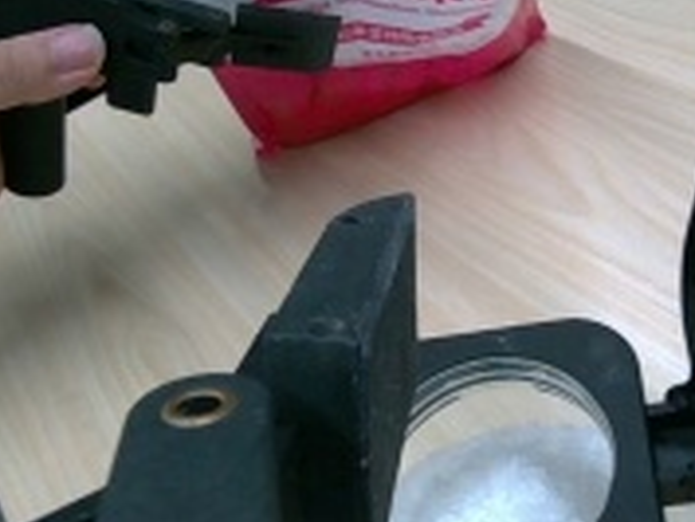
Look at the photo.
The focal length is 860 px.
Question: Out of the spot at (100, 308) and the spot at (512, 296), which one is the farther away? Tell me briefly.
Answer: Looks like the spot at (100, 308).

Question: Can you tell how much farther the camera is from the spot at (17, 213) than from the spot at (524, 225)? Tell me briefly.
Answer: Estimated 12.4 cm.

Question: Depth of the spot at (673, 355) from the viewer? Tell me briefly.
Answer: Roughly 28.2 cm from the viewpoint.

